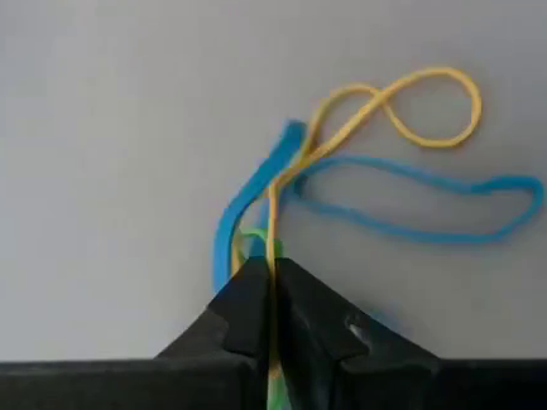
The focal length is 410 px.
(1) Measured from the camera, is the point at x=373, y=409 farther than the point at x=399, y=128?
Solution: no
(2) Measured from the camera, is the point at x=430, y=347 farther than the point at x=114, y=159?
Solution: no
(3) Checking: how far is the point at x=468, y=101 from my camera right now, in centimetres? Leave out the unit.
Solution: 14.8
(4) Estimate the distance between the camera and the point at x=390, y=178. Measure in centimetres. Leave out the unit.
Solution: 14.9
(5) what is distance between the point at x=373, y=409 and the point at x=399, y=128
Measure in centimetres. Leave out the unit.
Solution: 11.8
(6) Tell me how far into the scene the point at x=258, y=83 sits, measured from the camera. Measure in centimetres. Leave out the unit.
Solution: 16.1
